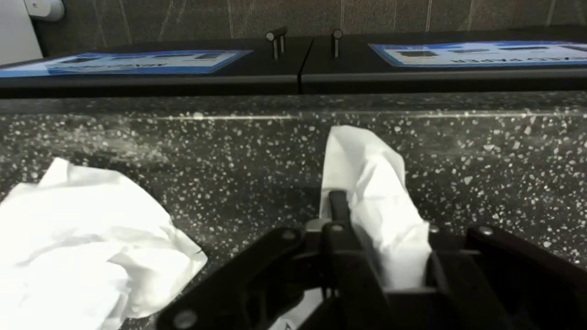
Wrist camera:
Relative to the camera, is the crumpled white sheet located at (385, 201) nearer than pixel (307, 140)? Yes.
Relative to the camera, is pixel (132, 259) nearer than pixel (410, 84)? Yes.
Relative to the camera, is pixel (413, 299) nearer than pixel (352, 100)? Yes.
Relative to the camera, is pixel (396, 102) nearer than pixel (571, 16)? Yes.
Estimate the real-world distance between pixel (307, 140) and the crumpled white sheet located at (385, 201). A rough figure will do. 0.05 metres.
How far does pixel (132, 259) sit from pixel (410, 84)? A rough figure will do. 0.27 metres.
